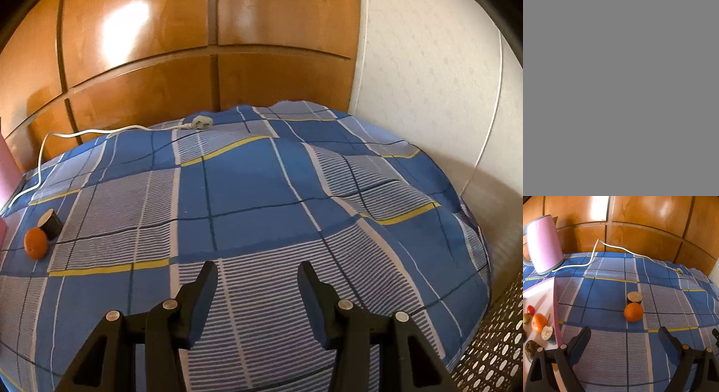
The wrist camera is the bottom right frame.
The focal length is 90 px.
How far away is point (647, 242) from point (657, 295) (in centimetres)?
30.2

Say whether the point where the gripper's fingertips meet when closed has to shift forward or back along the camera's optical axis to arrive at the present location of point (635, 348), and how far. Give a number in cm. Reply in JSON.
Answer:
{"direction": "forward", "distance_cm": 2.3}

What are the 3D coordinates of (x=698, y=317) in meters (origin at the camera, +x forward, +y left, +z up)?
(0.212, -0.245, -0.071)

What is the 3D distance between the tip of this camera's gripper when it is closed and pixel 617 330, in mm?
56

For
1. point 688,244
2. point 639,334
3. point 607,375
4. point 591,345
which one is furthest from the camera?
point 688,244

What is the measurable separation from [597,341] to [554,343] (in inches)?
3.52

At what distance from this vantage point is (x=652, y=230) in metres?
0.35

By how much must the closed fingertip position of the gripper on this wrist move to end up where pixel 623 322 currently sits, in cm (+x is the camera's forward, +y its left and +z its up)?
(6.1, 0.1, -1.5)

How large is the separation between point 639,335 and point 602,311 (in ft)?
0.31

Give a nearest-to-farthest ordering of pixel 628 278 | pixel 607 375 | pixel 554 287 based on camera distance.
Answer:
pixel 607 375 → pixel 554 287 → pixel 628 278

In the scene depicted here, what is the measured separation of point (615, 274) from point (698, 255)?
0.55 m

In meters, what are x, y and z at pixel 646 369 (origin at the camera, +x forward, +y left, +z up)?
(0.119, -0.044, -0.133)

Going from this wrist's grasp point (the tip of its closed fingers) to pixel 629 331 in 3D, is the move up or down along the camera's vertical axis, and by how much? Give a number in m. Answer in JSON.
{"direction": "down", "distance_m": 0.031}

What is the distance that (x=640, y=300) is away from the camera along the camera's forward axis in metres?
0.20

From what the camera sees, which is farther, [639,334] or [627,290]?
[627,290]

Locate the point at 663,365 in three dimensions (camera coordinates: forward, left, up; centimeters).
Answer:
(12.3, -8.0, -13.5)

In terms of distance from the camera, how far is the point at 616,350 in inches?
5.69

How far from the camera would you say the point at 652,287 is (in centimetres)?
28.0

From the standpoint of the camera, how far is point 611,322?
185 mm

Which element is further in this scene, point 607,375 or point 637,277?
point 637,277

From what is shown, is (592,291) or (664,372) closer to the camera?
(664,372)

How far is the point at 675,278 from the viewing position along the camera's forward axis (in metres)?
0.32

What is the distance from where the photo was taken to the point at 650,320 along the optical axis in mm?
199

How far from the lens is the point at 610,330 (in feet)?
0.57

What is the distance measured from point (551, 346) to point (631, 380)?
0.16 m

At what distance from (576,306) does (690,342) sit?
29.4 centimetres

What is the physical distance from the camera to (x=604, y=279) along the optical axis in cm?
27.9
